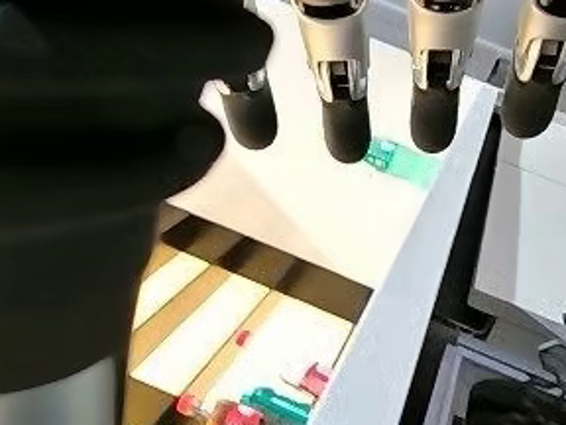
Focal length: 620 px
In camera coordinates, the point at (411, 319) has a depth of 396 mm.
Between the point at (230, 58) and the point at (511, 97), the object deeper in the scene is the point at (511, 97).
In camera coordinates, the point at (171, 119) has a depth of 64 mm.
From the lens, the point at (2, 349) is about 61 mm away.
